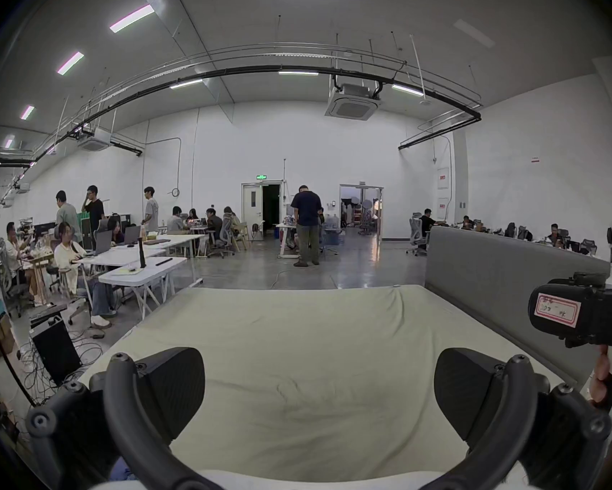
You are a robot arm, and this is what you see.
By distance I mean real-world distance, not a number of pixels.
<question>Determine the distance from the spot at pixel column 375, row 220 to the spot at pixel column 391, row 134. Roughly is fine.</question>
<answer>12 feet.</answer>
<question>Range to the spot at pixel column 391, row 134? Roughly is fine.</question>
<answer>22 feet.</answer>
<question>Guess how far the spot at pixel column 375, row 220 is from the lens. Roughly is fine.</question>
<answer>25 feet.</answer>
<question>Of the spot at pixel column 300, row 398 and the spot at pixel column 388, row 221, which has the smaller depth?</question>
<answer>The spot at pixel column 300, row 398.</answer>
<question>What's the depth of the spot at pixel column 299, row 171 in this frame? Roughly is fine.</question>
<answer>23 feet.</answer>
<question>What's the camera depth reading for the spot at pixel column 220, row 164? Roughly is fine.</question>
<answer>22 feet.</answer>
